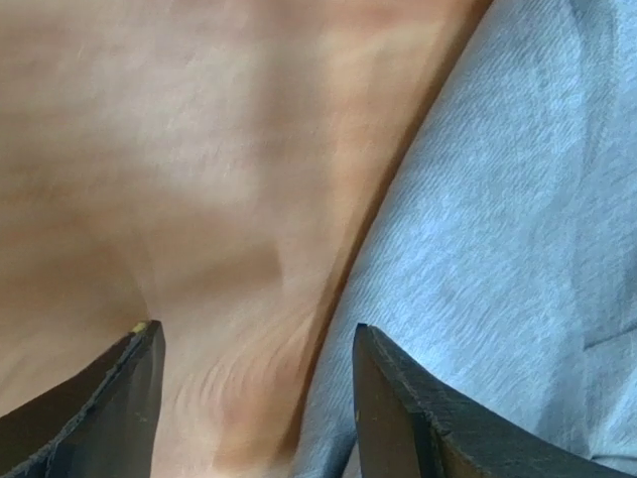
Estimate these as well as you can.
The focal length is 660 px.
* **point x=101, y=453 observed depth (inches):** 3.4
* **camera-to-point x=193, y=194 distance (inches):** 5.8
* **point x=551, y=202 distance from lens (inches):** 7.8
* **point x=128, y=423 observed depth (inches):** 4.1
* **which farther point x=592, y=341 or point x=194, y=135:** point x=592, y=341
